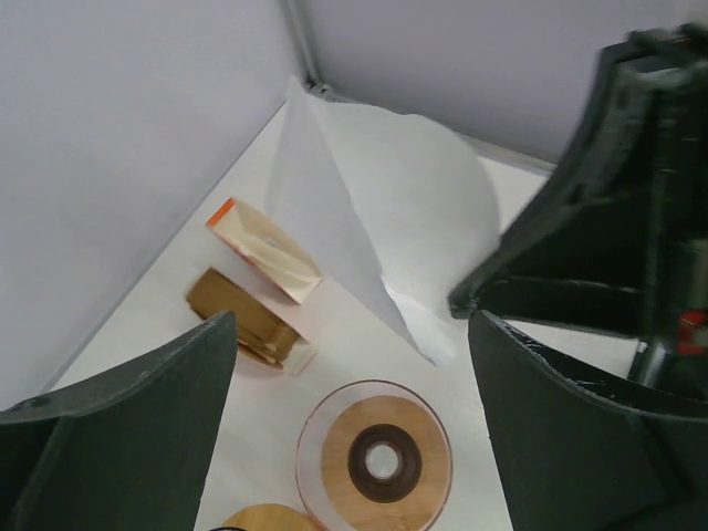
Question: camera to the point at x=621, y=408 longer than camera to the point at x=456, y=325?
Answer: No

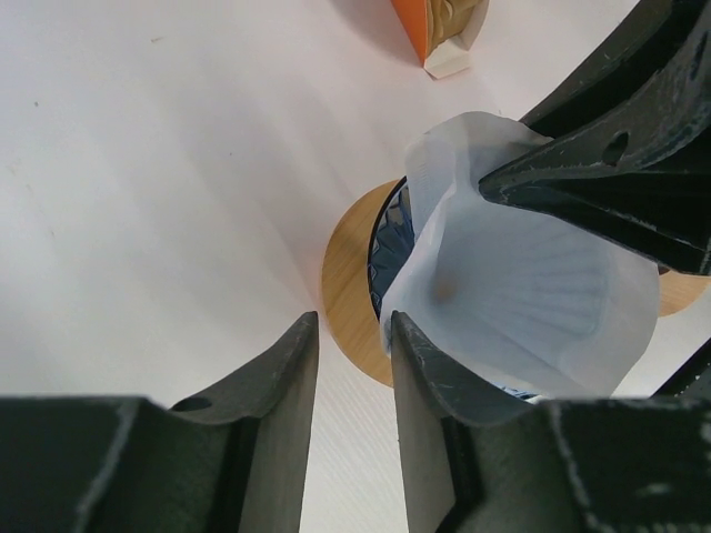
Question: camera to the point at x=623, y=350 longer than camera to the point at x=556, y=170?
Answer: Yes

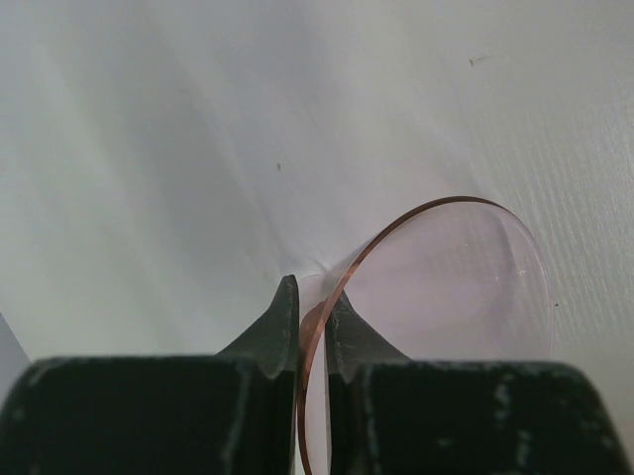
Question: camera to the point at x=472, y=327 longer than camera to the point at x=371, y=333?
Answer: Yes

